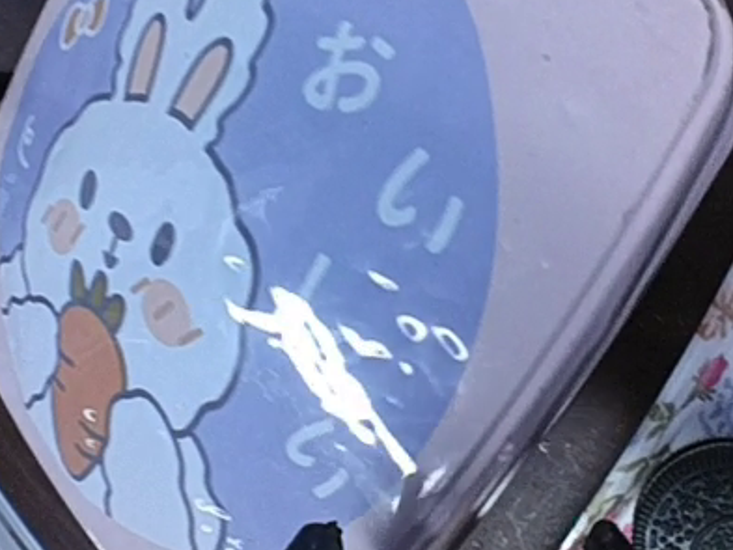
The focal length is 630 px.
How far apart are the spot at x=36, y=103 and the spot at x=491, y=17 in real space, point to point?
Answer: Approximately 14 cm
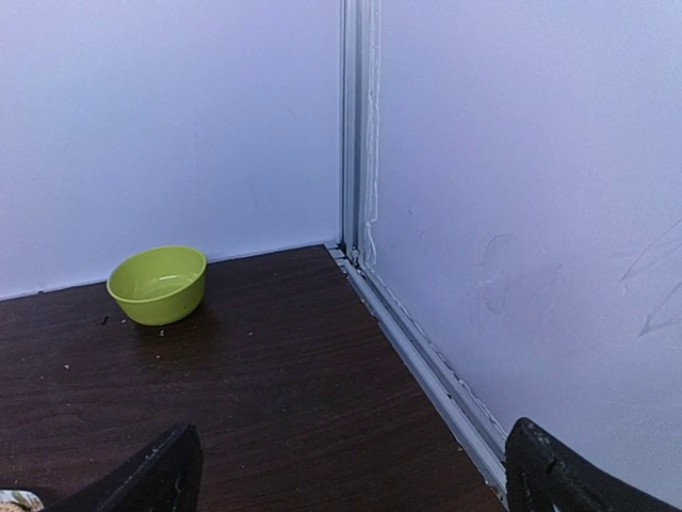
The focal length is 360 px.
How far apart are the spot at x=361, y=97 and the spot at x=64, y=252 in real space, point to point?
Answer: Approximately 46 cm
